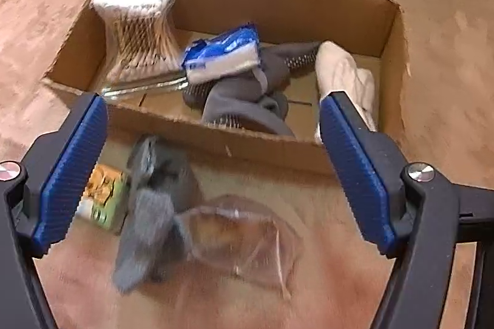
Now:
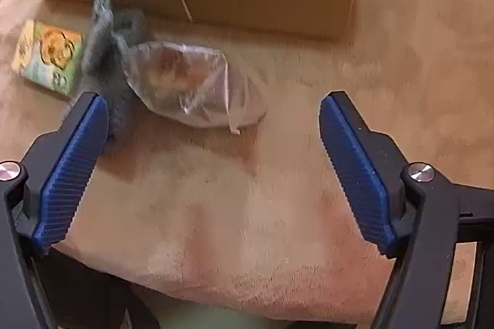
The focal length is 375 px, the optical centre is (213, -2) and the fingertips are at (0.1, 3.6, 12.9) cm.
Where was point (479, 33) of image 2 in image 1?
out of view
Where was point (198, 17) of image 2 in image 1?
[238, 156]
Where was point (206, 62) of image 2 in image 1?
[257, 228]
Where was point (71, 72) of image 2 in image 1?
[111, 209]
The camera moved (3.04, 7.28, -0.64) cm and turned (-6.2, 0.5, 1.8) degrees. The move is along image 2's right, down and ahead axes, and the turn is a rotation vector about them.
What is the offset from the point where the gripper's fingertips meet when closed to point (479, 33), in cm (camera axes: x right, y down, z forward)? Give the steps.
Same point in image 1: out of view, so can't triangulate
Depth ≈ 22.9 cm
Right of the camera ≈ 20.0 cm
Down from the camera ≈ 2.6 cm
Offset = (right, down, depth) − fingertips = (20.0, 2.6, 22.9) − (0.1, 3.6, 12.9) = (19.9, -1.0, 10.0) cm
Would closing now pinch that exact spot? no
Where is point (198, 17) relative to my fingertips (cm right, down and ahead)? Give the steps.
Same point in image 1: (238, 156)
Lens distortion: too large to triangulate
Depth ≈ 27.2 cm
Right of the camera = (x − centre x) × depth ÷ focal length = (198 − 213) × 27.2 ÷ 375 = -1.1 cm
Down from the camera = (y − centre y) × depth ÷ focal length = (17 − (-2)) × 27.2 ÷ 375 = 1.4 cm
Offset = (right, down, depth) − fingertips = (-1.1, 1.4, 27.2) − (0.1, 3.6, 12.9) = (-1.2, -2.2, 14.3) cm
Would closing now pinch that exact spot? no
